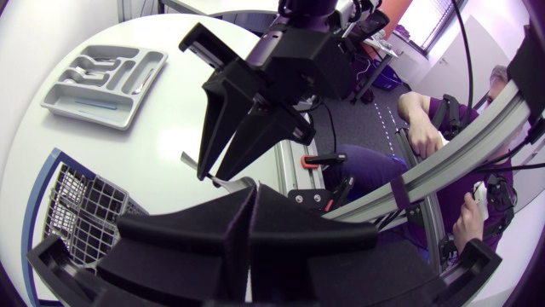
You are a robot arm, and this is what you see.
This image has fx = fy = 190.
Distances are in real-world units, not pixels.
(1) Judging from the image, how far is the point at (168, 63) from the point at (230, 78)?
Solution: 50.2 cm
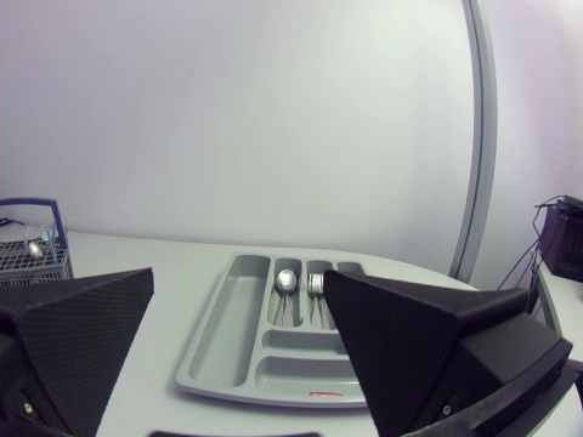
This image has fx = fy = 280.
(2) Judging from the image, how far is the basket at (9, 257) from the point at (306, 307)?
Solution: 52.7 cm
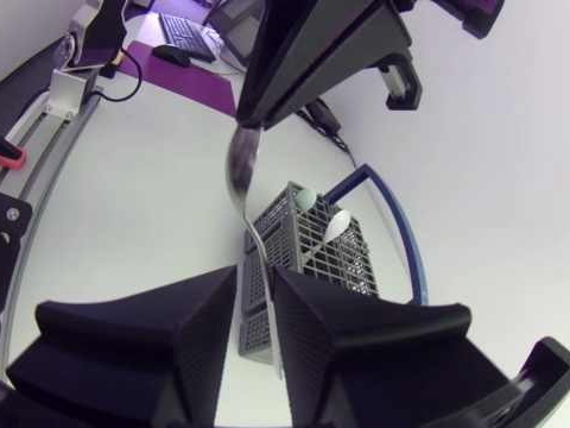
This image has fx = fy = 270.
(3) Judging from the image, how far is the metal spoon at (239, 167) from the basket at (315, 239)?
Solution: 25.7 cm
